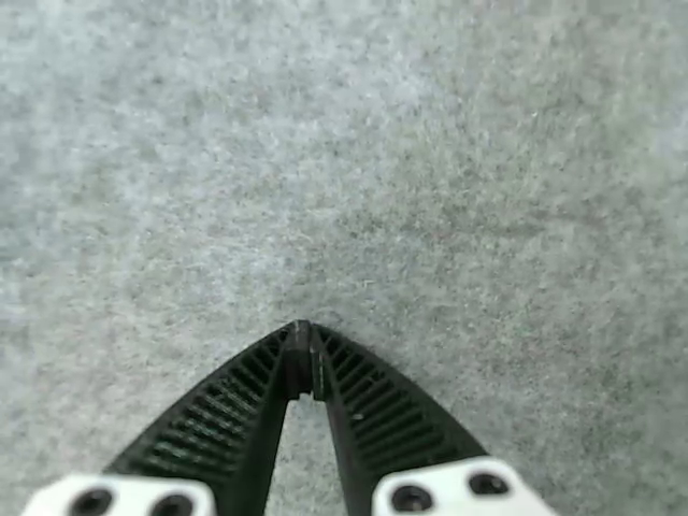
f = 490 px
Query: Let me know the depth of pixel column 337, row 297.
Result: About 5.0 inches
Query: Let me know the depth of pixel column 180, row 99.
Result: About 4.8 inches
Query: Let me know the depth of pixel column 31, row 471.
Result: About 5.2 inches
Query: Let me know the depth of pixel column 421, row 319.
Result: About 5.0 inches
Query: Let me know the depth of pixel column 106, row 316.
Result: About 5.1 inches
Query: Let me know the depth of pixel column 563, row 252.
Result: About 5.0 inches
